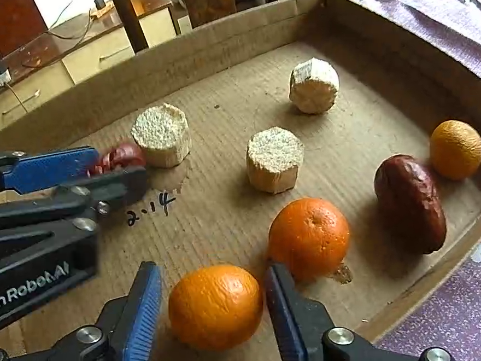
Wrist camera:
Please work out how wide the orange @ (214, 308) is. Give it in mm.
31 mm
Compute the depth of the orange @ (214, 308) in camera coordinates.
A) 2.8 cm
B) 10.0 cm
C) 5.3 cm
B
